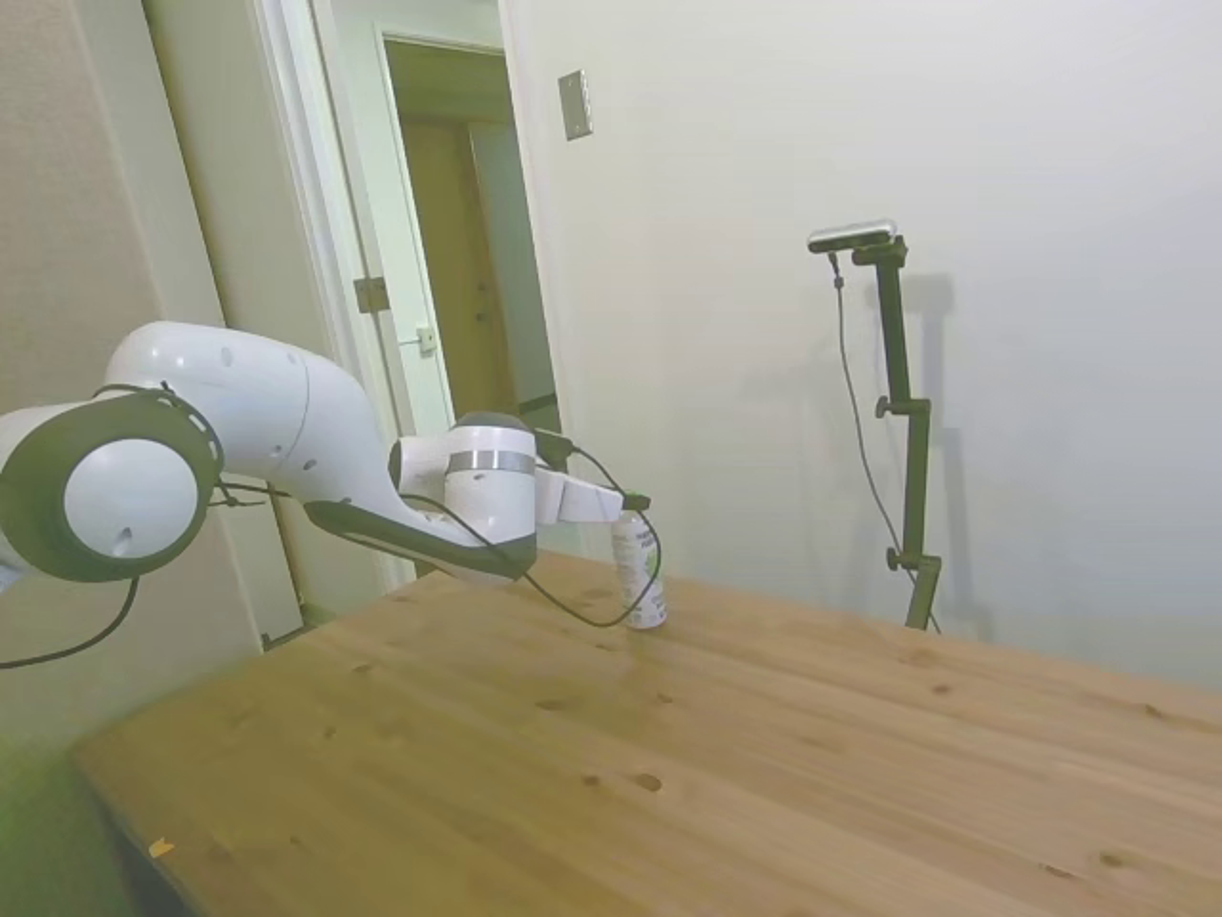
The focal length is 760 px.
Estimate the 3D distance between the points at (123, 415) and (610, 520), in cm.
54.5
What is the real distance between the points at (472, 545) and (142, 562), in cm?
32.4
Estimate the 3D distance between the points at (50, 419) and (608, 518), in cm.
56.5
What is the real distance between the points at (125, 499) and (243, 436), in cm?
12.9
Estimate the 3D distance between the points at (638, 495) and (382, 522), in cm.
43.2
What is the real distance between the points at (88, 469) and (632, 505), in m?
0.675
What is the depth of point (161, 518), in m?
0.438
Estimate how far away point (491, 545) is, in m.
0.745
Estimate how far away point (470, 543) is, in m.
0.729
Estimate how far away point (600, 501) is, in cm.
88.2
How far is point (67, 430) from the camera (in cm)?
41.5
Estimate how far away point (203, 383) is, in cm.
51.6
